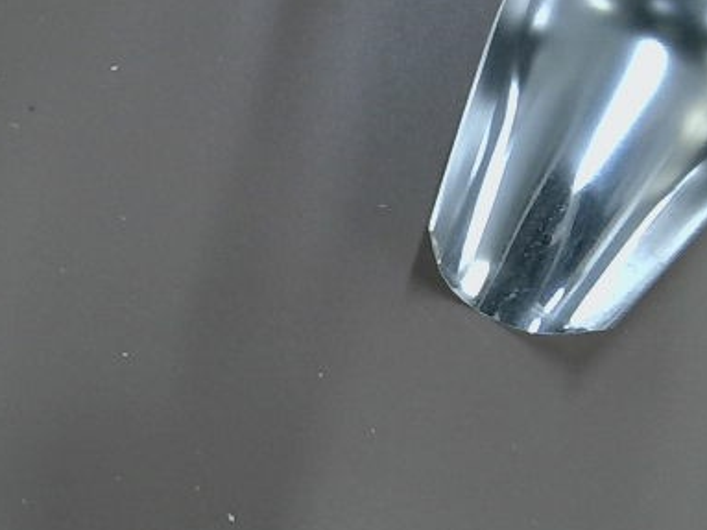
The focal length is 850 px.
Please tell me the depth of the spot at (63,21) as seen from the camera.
About 12.3 inches.
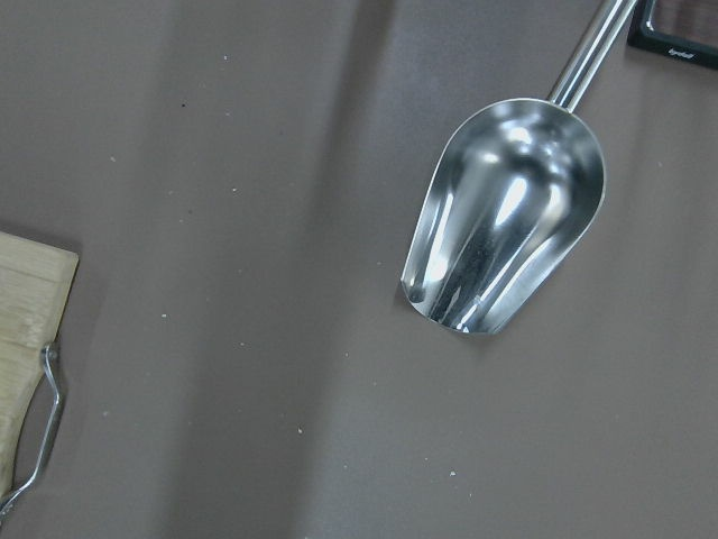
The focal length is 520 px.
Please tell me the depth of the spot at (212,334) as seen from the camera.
About 13.5 inches.
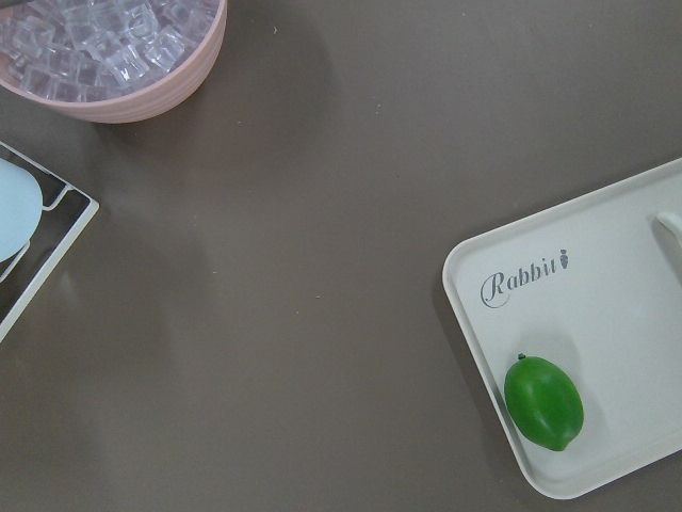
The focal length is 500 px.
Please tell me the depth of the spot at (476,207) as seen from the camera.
About 17.3 inches.
